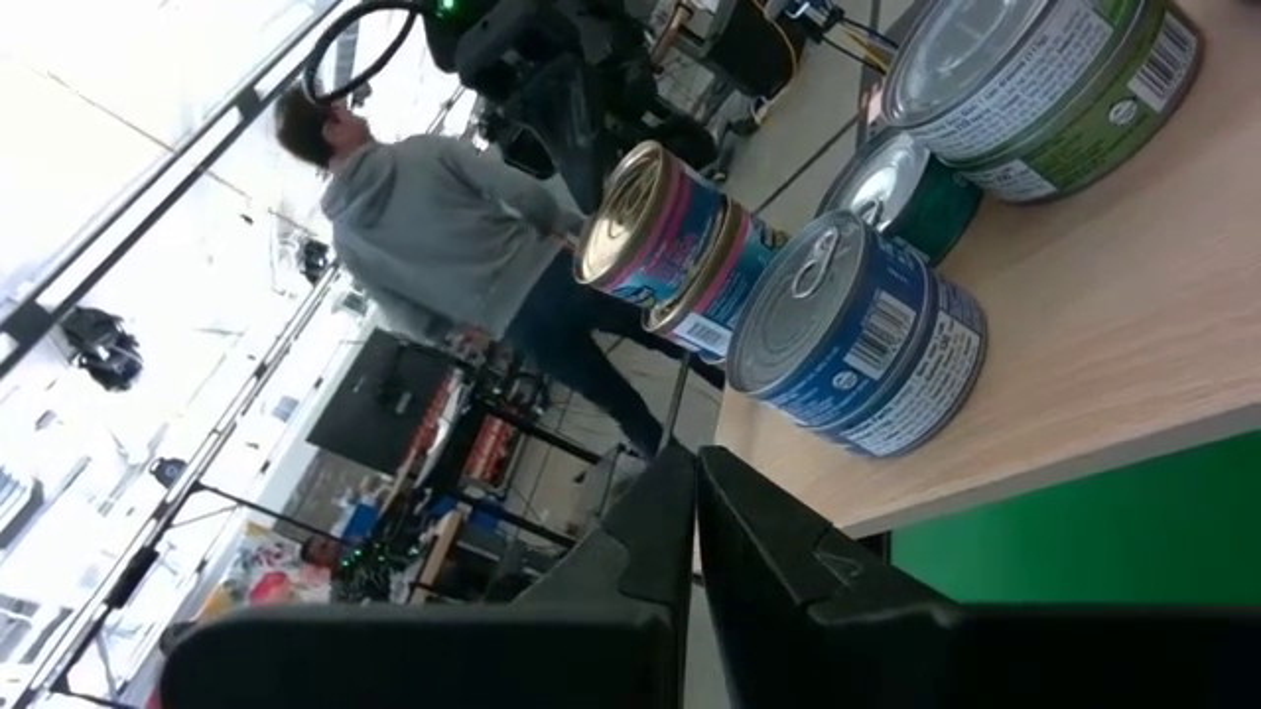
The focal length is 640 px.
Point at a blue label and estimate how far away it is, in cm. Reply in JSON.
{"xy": [838, 383], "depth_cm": 22.9}
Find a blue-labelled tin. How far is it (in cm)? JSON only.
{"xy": [830, 325], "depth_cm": 22.3}
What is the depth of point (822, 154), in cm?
315.9
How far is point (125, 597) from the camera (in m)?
3.166
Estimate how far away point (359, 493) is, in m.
3.304
